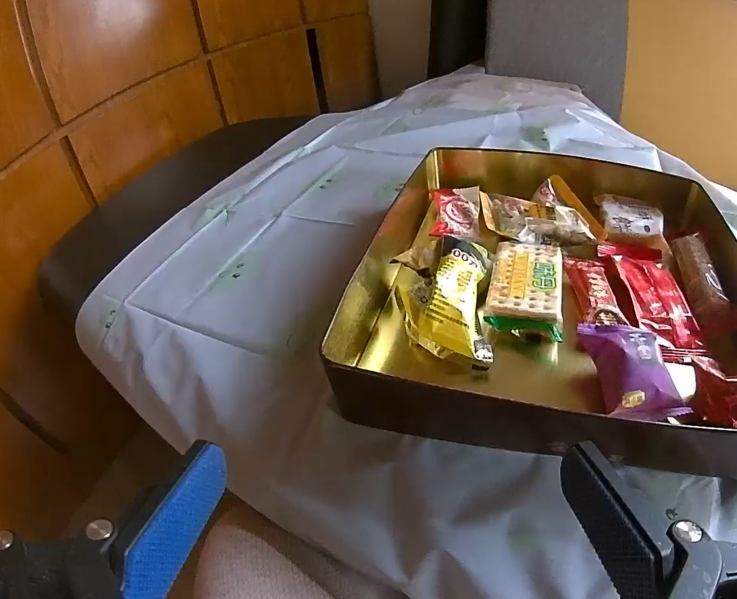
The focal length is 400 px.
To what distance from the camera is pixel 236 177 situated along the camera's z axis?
0.54m

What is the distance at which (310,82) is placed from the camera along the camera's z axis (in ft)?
3.62

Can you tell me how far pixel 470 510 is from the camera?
0.17 meters

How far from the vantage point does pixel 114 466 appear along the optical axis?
752 mm

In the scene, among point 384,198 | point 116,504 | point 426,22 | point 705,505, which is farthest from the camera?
point 426,22

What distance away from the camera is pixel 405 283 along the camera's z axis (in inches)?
12.02

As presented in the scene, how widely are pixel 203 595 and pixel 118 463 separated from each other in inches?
30.90

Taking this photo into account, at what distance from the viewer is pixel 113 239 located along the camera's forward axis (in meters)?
0.49

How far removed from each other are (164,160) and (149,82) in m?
0.19

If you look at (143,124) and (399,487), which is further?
(143,124)

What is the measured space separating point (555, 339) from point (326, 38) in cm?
125.6

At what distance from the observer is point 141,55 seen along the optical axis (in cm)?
62.9

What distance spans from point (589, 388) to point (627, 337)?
0.138 feet

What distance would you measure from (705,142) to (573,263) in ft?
2.89

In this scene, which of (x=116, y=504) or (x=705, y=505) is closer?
(x=705, y=505)

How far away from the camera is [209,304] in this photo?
33.0 centimetres

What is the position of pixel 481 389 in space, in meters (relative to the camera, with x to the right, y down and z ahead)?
(0.067, 0.053, 0.228)

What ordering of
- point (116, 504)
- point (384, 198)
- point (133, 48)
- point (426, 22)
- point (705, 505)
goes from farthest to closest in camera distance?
point (426, 22), point (116, 504), point (133, 48), point (384, 198), point (705, 505)

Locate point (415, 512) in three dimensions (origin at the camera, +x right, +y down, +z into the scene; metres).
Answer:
(0.022, 0.106, 0.181)

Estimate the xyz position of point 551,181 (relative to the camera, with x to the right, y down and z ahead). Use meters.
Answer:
(0.166, -0.110, 0.331)

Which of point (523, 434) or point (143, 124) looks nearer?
point (523, 434)

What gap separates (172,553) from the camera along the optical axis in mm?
70

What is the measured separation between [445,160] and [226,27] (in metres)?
0.80
